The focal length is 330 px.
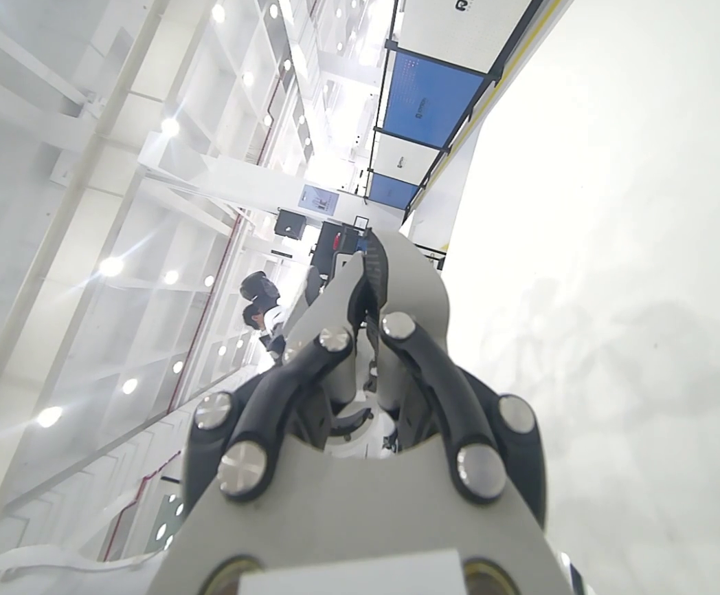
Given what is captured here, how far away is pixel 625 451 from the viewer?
185mm

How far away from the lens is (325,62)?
7.499 meters

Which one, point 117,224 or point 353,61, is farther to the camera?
point 353,61

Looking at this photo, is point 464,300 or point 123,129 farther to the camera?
point 123,129

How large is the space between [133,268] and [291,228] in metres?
3.412

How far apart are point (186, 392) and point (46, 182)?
5.415m

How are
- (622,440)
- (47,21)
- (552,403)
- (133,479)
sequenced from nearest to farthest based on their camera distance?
(622,440) < (552,403) < (47,21) < (133,479)

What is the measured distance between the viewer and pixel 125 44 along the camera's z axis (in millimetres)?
5114

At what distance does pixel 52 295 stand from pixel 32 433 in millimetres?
2293

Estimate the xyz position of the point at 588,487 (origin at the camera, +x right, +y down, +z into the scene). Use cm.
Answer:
(14.6, 11.8, 20.6)

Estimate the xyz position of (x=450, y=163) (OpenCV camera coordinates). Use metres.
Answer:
(1.116, -1.619, 3.451)

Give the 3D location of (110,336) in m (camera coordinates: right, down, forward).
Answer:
(-4.777, 0.690, 6.318)

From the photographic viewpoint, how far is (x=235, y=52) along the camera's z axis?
20.624 ft

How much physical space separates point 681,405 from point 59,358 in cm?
735.8

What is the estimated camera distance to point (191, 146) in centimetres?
628.8

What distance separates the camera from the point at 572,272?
0.853ft

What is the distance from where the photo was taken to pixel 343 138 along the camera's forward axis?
804.2 centimetres

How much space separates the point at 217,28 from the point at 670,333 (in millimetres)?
8299

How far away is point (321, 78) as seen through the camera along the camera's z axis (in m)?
7.881

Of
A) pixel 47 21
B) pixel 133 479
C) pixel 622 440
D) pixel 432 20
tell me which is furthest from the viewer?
pixel 133 479

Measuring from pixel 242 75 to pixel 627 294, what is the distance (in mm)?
8956

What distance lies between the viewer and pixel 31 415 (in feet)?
17.474
